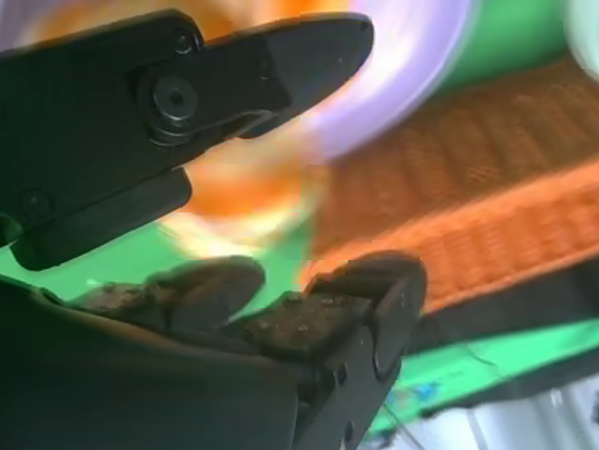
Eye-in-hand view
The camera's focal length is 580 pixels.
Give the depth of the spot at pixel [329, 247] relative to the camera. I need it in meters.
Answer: 0.306 m
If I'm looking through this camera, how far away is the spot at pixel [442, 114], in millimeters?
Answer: 338 mm
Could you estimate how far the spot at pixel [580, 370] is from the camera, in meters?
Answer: 1.202 m
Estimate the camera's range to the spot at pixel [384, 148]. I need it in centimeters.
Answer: 33.6 cm
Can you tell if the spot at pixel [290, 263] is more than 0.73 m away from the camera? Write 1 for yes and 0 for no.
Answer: 0
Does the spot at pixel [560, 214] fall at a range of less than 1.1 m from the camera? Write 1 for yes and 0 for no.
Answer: 1
